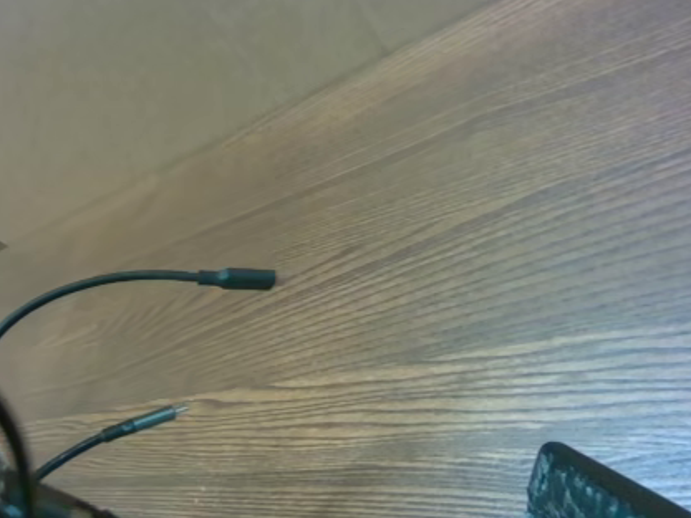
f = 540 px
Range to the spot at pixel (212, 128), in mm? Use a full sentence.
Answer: The z-distance from the camera to the spot at pixel (212, 128) is 710 mm.
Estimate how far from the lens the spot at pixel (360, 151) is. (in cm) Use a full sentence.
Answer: Seen from the camera, the spot at pixel (360, 151) lies at a depth of 54.9 cm.
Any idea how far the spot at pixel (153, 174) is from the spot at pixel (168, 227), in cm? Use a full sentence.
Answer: Measured in 3D, the distance from the spot at pixel (153, 174) to the spot at pixel (168, 227) is 14.5 cm.
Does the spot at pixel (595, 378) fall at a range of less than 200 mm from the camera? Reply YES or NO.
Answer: NO
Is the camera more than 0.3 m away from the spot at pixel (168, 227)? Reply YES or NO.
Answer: YES
